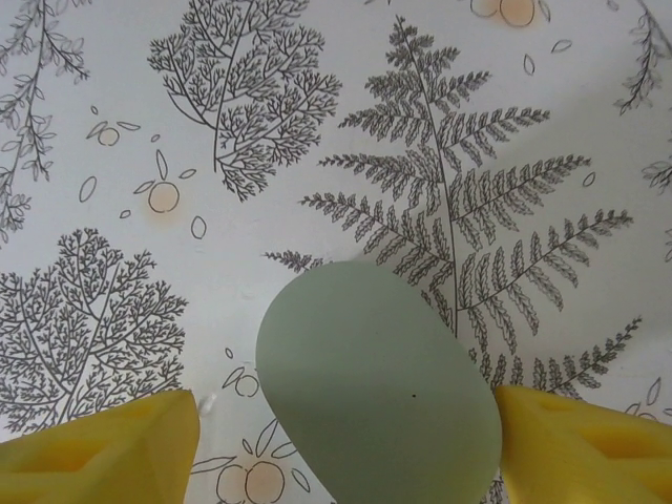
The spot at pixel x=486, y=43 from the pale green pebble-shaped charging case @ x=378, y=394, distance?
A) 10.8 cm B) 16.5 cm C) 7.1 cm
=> A
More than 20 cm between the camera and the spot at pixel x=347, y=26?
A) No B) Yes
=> A
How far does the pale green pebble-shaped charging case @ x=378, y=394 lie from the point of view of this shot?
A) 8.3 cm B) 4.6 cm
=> A
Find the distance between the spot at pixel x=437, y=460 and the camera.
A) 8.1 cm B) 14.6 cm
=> A
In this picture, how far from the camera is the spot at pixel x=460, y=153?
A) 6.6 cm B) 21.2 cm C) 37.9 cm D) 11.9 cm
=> D
